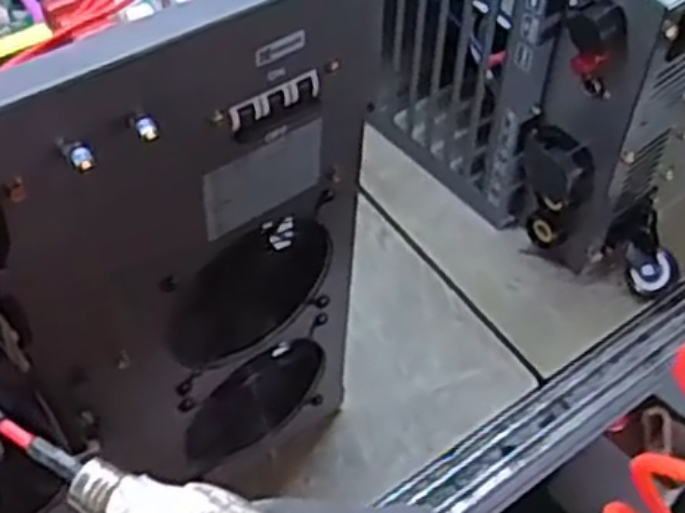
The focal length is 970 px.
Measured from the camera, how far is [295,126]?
51.2cm

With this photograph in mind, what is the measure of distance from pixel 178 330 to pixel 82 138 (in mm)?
194

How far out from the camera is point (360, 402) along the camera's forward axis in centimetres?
82.0

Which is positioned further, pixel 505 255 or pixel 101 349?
pixel 505 255

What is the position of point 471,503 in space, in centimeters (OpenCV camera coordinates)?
(10.2, 19.3, 78.6)

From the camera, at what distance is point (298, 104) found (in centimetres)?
50.2

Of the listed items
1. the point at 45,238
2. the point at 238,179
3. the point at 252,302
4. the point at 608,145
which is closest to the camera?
the point at 45,238

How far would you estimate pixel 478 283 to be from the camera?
2.936 ft

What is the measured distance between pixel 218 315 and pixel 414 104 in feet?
1.382

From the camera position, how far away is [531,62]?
77.9 centimetres

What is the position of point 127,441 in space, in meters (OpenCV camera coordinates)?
(-0.127, 0.109, 0.608)

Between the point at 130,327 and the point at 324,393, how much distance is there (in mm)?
269

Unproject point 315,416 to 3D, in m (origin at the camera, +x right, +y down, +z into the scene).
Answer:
(-0.020, 0.127, 0.807)

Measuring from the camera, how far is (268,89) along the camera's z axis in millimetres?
484

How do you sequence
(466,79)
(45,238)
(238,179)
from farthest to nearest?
(466,79), (238,179), (45,238)

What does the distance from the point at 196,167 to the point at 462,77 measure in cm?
45.1

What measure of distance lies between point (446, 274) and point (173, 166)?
47.8cm

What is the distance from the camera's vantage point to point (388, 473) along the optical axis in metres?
0.781

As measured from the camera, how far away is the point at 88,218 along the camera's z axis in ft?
1.498

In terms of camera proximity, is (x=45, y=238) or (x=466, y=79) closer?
(x=45, y=238)

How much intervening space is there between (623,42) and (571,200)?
0.588ft

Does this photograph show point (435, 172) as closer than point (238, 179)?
No

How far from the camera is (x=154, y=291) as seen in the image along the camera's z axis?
0.539 m
